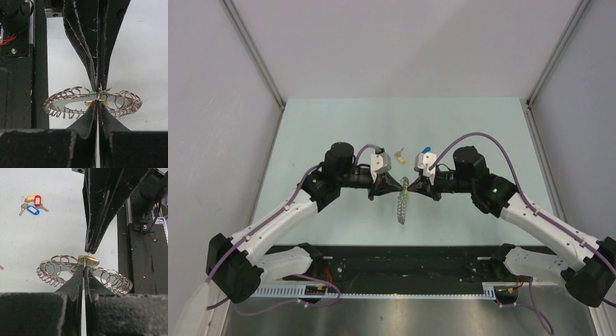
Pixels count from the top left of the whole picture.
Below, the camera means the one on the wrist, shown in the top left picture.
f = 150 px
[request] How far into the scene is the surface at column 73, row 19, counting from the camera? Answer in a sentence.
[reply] Measured from the camera, the surface at column 73, row 19 is 14.7 cm away.
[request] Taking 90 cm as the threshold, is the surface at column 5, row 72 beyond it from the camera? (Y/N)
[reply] N
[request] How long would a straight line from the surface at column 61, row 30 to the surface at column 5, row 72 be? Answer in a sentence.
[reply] In the real scene, the surface at column 61, row 30 and the surface at column 5, row 72 are separated by 20.3 cm, point to point.
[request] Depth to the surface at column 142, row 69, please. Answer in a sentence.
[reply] The surface at column 142, row 69 is at a depth of 42.4 cm.
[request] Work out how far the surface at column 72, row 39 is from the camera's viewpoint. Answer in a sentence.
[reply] The photo places the surface at column 72, row 39 at a depth of 17.0 cm.
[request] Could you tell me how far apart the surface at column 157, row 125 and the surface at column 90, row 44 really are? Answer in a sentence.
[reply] Taking depth into account, the surface at column 157, row 125 and the surface at column 90, row 44 are 33.4 cm apart.
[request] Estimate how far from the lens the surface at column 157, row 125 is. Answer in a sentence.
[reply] The z-distance from the camera to the surface at column 157, row 125 is 36.5 cm.
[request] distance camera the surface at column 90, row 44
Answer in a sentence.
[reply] The surface at column 90, row 44 sits 12.7 cm from the camera.
